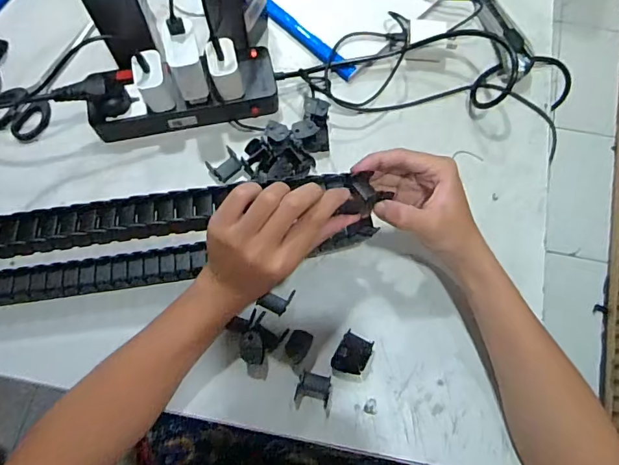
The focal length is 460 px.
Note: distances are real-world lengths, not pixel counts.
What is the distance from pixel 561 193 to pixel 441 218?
1.293 metres

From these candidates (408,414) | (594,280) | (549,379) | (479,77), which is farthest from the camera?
(594,280)

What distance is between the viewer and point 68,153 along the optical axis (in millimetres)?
518

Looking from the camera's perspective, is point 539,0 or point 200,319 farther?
point 539,0

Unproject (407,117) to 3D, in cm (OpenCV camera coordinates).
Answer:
(11.5, -13.5, 54.1)

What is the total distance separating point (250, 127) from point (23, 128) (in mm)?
257

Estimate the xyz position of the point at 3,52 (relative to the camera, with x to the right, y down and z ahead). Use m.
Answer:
(-0.365, -0.215, 0.553)

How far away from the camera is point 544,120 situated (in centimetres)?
54.1

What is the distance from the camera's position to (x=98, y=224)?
14.44 inches

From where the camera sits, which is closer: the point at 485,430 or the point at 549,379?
the point at 549,379

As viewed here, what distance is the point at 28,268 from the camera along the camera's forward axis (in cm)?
45.7

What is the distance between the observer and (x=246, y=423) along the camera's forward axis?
429 mm

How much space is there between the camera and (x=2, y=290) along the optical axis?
1.479ft

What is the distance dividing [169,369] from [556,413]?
1.070ft

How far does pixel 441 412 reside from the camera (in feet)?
1.427

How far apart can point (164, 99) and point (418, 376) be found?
37.8 centimetres

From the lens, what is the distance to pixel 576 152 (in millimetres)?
1486

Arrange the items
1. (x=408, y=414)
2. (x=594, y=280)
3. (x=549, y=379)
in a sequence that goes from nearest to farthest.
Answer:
1. (x=549, y=379)
2. (x=408, y=414)
3. (x=594, y=280)

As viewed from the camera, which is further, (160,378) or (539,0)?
(539,0)

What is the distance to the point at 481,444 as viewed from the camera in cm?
42.9

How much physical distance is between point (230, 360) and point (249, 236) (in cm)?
16.6

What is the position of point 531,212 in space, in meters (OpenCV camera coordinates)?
(0.239, -0.021, 0.498)

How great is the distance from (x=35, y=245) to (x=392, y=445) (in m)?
0.348
